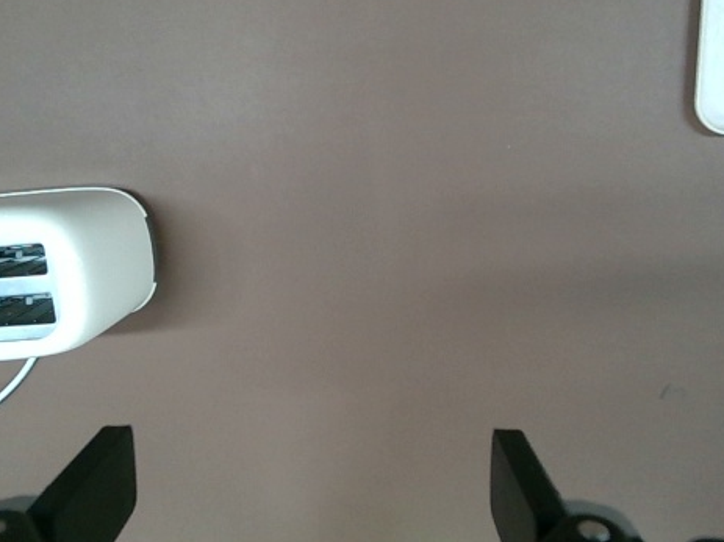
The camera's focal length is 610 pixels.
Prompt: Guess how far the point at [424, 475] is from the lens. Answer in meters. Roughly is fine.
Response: 0.69 meters

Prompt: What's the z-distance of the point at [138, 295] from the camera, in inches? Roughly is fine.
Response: 24 inches

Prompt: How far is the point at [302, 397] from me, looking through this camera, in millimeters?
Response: 674 millimeters

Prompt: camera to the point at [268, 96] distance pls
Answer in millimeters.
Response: 603 millimeters

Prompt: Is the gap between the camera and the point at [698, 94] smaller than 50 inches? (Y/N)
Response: Y

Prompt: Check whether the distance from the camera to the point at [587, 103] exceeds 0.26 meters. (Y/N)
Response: Y

